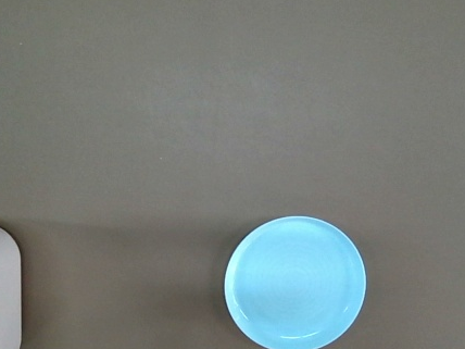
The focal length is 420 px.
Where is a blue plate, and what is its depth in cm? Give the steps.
Position in the image: (294, 284)
Endpoints: (245, 334), (344, 234)
Size in pixels = sqrt((344 - 245)**2 + (334 - 234)**2) = 141 px
Physical size ~ 18.4 cm
Depth = focal length * physical size / size in pixels = 420 * 18.4 / 141 = 54.8 cm
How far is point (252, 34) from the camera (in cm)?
51.2
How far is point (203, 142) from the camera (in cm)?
53.2
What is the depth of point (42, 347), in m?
0.567
